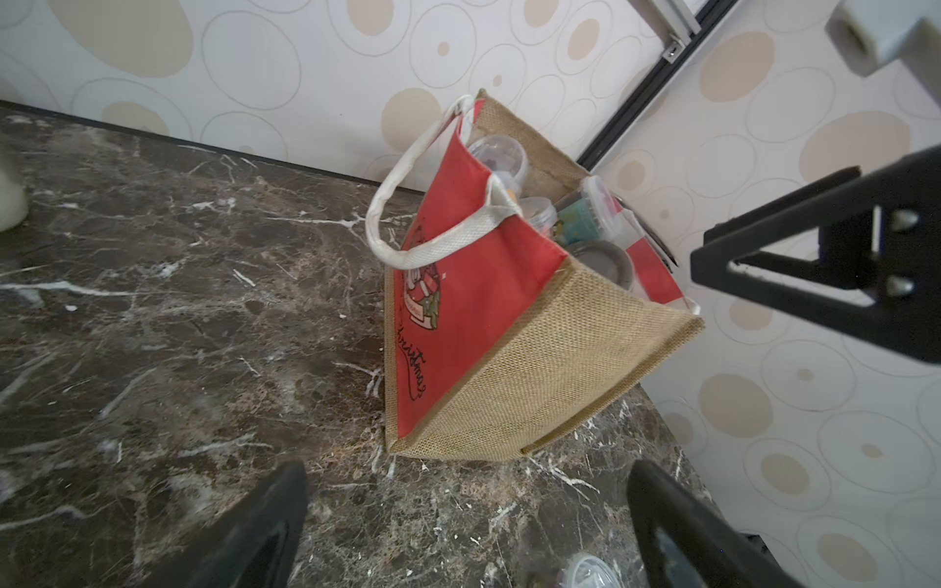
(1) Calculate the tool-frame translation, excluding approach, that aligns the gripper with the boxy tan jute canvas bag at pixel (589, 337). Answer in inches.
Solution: Shift 3.4 inches right and 1.6 inches down.
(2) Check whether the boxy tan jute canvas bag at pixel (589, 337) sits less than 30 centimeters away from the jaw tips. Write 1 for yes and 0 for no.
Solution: 1
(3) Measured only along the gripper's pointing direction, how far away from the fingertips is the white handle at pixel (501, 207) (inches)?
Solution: 5.7 inches from the fingertips.
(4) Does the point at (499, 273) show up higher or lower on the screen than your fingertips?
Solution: In the camera image, the point at (499, 273) appears higher than the fingertips.
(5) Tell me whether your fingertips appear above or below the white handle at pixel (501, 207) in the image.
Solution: In the image, the fingertips are below the white handle at pixel (501, 207).
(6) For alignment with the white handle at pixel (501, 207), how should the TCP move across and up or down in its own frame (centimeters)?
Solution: It's 2.2 centimeters right and 4.0 centimeters up.
